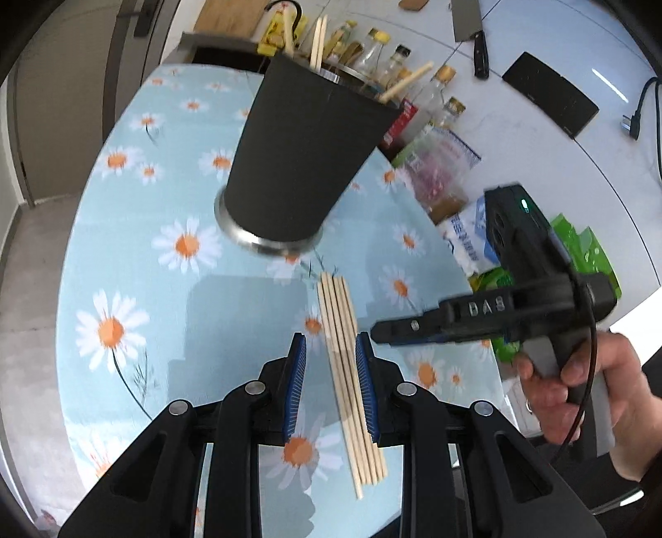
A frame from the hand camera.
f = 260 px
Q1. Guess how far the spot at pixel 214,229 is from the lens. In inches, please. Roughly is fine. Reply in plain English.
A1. The depth is 8 inches.

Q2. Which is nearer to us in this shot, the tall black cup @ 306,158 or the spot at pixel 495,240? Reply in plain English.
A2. Pretty sure it's the tall black cup @ 306,158.

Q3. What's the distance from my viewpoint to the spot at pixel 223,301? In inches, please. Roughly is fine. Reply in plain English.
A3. It's roughly 7 inches from the lens.

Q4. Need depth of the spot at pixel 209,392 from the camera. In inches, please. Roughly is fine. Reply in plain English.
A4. Maybe 6 inches.

